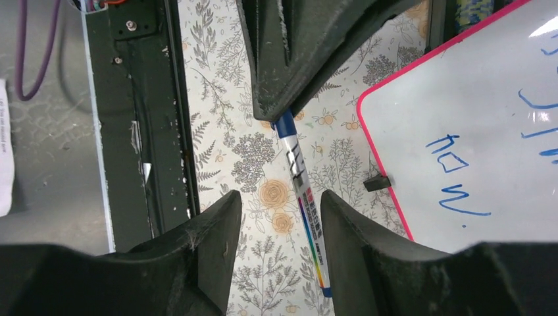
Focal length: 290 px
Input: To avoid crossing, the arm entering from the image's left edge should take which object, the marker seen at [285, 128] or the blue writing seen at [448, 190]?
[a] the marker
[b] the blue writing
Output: [a] the marker
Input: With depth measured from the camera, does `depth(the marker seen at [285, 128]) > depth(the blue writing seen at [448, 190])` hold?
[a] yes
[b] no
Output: [b] no
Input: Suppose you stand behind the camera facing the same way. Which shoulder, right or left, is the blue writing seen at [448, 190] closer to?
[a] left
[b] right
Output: [b] right
